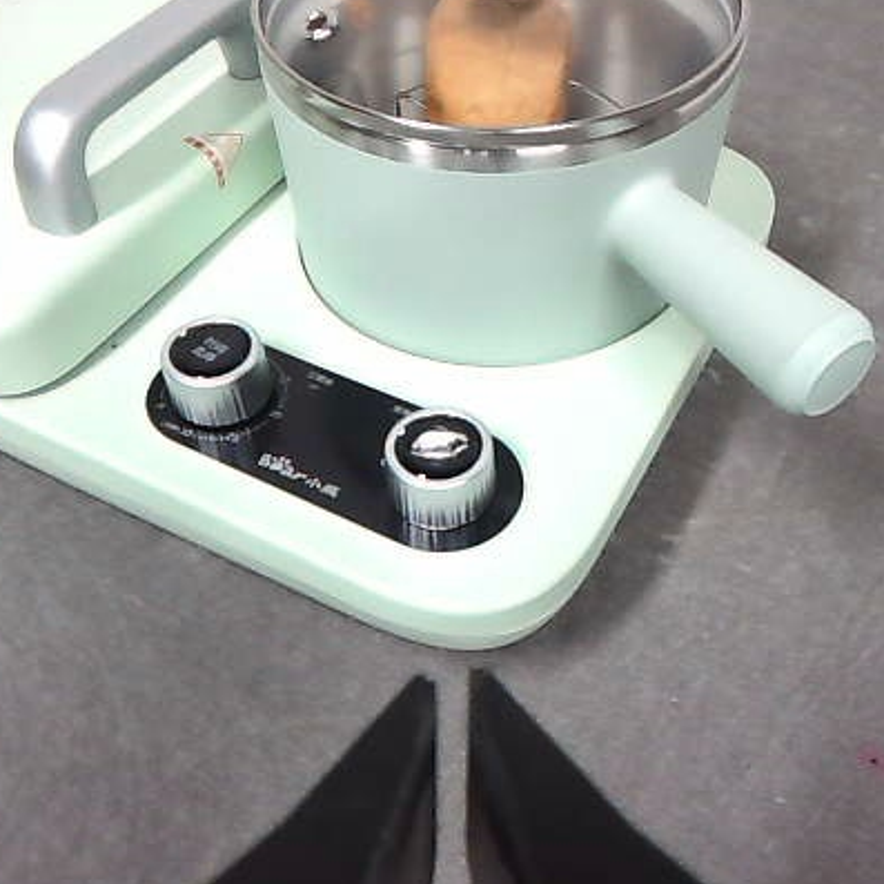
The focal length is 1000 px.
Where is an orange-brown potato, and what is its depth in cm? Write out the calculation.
Location: (502, 59)
Edge pixels: (426, 54), (571, 54)
Size in pixels = 571 − 426 = 145 px
True size ≈ 4.8 cm
Distance from the camera = focal length × true size / size in pixels = 1000 × 4.8 / 145 = 33.1 cm
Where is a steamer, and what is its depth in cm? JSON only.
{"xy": [497, 228], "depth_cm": 30.2}
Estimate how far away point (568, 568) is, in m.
0.297
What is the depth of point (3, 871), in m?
0.299
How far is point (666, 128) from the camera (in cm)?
29.4
